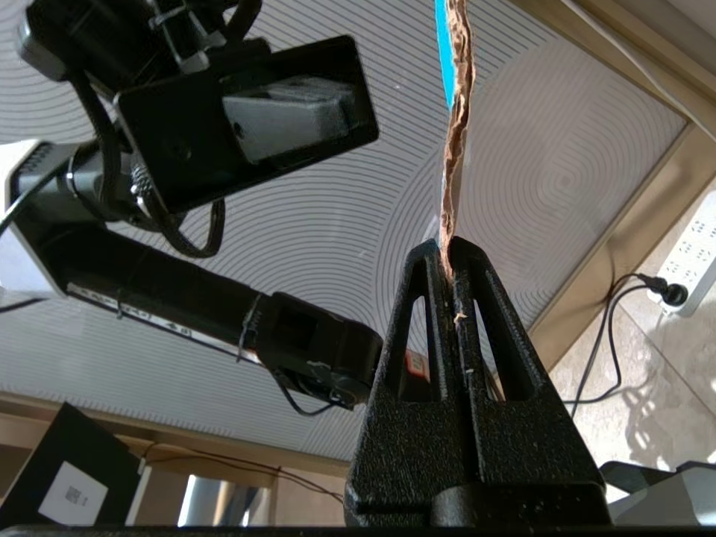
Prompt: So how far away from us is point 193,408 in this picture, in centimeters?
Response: ~110.5 centimeters

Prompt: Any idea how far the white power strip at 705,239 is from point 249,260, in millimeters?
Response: ~840 millimeters

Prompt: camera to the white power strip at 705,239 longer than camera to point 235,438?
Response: no

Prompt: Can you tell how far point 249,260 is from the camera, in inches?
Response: ~37.0 inches

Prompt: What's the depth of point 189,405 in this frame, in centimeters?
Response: ~110.1 centimeters

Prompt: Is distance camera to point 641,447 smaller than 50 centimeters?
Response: no

